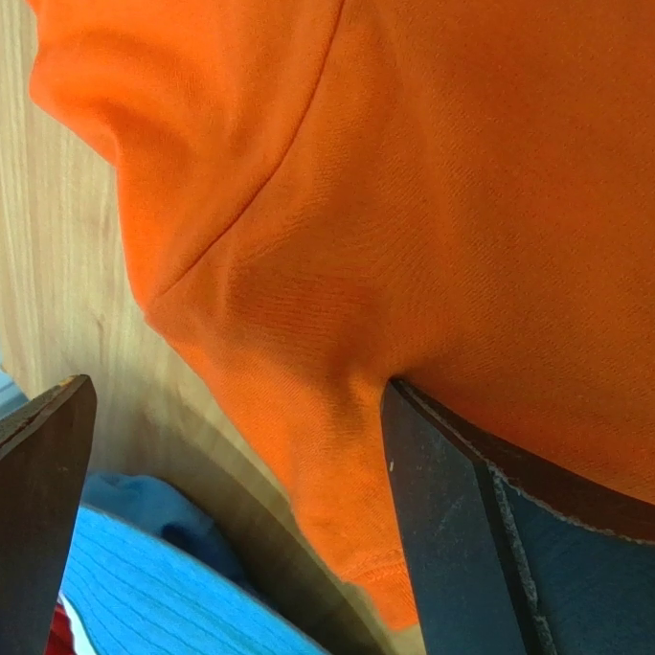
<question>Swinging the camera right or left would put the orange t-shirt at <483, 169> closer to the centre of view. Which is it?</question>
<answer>Right</answer>
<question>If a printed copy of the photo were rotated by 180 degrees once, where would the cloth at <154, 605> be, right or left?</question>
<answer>Right</answer>
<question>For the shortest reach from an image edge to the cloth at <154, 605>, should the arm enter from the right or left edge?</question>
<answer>Left</answer>
